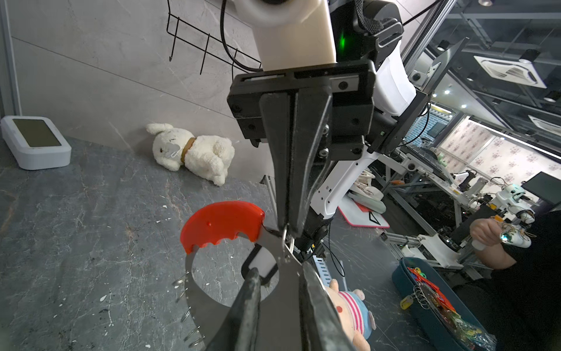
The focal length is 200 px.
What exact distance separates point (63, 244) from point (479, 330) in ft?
3.275

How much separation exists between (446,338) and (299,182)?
0.690 meters

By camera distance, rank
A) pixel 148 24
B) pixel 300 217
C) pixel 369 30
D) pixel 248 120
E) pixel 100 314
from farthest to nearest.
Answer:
pixel 148 24, pixel 100 314, pixel 369 30, pixel 248 120, pixel 300 217

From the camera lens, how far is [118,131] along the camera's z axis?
60.7 cm

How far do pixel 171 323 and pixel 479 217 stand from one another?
1.167 m

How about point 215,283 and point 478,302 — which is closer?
point 215,283

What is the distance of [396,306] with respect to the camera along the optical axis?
57.5 cm

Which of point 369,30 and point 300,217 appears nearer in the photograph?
point 300,217

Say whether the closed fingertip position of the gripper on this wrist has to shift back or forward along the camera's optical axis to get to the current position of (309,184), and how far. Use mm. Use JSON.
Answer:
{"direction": "forward", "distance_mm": 20}

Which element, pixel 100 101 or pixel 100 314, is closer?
pixel 100 314

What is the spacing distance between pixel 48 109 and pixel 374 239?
1142mm

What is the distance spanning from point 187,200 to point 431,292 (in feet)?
2.503

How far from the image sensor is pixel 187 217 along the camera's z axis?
0.502 metres

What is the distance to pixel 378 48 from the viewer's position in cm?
19.2

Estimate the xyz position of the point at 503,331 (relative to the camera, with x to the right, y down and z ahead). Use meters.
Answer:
(0.784, 0.540, 0.690)

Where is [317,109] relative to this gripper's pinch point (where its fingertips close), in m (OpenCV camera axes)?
(0.020, -0.080, 0.013)

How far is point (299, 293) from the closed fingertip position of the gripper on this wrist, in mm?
12

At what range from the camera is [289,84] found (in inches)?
4.59

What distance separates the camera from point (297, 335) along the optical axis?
88mm

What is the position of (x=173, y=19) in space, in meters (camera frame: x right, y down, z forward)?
(-0.273, -0.355, 0.501)

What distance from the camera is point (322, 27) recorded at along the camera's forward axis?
0.107 m

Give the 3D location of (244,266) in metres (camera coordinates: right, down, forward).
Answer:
(-0.029, 0.075, 0.159)

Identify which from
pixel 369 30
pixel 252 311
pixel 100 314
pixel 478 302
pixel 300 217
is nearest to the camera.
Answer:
pixel 252 311

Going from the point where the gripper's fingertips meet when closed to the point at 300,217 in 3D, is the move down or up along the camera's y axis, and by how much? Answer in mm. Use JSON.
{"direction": "up", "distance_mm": 25}

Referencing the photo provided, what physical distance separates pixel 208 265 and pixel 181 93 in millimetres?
466

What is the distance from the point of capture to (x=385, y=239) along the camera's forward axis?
83.4 cm

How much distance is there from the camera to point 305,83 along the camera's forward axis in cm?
11.5
